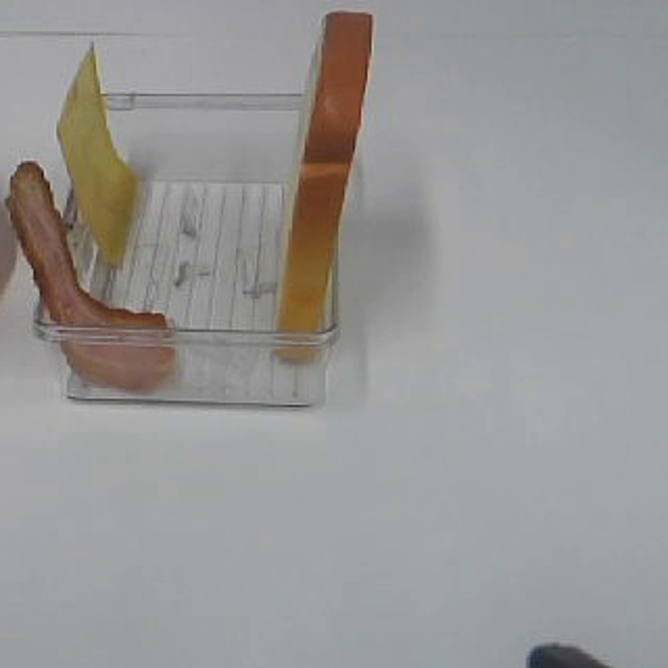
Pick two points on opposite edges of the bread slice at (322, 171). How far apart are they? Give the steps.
Actual size ~ 2.0 cm
Opposite edges: (298, 167), (348, 176)
Size in pixels = sqrt((348 - 298)**2 + (176 - 167)**2) = 51 px
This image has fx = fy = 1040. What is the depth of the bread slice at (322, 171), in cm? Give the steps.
Distance = focal length * actual size / size in pixels = 1040 * 2.0 / 51 = 40.8 cm
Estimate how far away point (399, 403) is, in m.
0.475
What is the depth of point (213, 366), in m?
0.466
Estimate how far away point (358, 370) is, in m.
0.490
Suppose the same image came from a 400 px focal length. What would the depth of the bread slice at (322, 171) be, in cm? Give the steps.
Distance = focal length * actual size / size in pixels = 400 * 2.0 / 51 = 15.7 cm
